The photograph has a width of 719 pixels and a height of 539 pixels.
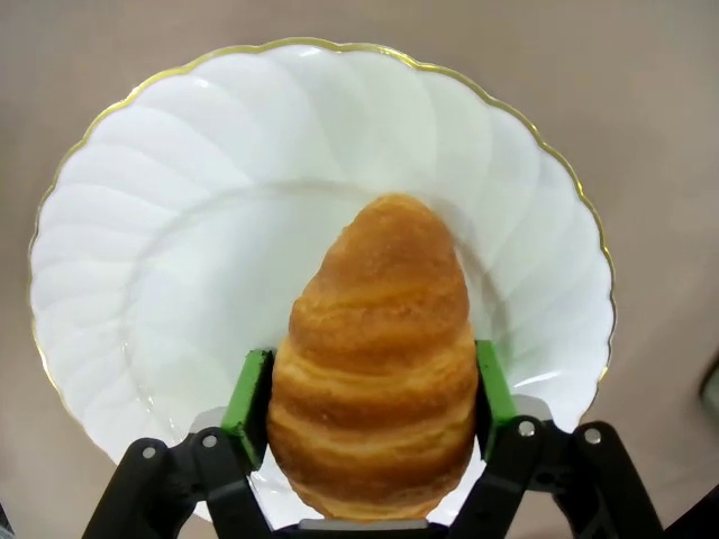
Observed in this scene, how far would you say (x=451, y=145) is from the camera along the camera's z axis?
0.344ft

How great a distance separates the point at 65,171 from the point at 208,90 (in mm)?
53

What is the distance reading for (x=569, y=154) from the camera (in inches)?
4.52

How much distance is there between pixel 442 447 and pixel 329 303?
0.157 ft

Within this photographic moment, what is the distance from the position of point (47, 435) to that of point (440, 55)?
10.82 inches

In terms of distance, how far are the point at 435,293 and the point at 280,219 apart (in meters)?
0.050

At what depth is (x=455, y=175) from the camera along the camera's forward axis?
0.109 metres

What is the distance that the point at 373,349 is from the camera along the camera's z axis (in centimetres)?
9.8

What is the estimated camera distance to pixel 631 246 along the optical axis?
0.128m

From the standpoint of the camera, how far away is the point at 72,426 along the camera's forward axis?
0.568 ft

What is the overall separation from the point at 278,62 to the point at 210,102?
2.1cm

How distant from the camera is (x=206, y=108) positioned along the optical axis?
0.321ft

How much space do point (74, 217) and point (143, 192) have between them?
2.8 centimetres

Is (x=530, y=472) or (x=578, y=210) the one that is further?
(x=578, y=210)

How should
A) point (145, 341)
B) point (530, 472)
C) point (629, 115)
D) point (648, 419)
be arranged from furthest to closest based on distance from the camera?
point (648, 419) → point (145, 341) → point (629, 115) → point (530, 472)

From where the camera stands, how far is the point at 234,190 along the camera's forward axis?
112 mm

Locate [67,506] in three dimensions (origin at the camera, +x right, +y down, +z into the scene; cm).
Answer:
(-22.6, 17.7, 21.8)

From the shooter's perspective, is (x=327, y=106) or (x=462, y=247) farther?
(x=462, y=247)

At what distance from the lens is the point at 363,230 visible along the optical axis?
100 millimetres

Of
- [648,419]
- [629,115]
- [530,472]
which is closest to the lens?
[530,472]

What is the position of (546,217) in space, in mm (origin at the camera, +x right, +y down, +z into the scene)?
(56, -18, 113)

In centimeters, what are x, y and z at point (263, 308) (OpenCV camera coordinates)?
(-3.2, 1.0, 13.3)

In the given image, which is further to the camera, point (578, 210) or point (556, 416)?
point (556, 416)
